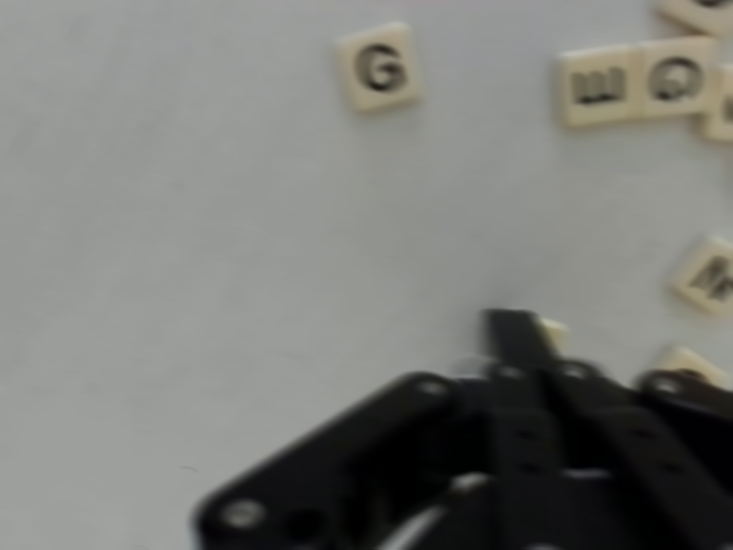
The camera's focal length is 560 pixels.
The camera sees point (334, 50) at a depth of 15.0 centimetres.
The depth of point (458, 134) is 15.3 centimetres.
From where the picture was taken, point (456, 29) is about 14.4 centimetres away.
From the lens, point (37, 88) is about 16.4 centimetres away.
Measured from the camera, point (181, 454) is 20.5 centimetres away.
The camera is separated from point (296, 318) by 18.0 centimetres.
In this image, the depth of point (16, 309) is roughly 19.1 centimetres.
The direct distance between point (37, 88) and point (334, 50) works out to 8.4 centimetres.
